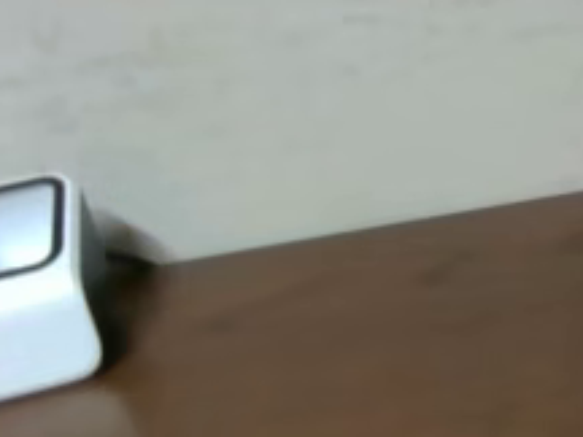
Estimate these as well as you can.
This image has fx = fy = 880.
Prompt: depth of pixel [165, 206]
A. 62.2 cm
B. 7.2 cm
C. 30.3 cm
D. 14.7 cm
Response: A.

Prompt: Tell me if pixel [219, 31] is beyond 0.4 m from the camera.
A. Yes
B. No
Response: A.

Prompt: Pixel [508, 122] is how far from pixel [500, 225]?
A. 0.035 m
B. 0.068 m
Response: B.

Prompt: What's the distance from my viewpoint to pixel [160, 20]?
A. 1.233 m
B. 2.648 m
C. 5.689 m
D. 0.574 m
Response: D.

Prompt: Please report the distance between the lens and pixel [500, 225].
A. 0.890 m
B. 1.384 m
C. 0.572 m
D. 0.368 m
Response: C.

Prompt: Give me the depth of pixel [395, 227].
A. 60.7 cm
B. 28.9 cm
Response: A.

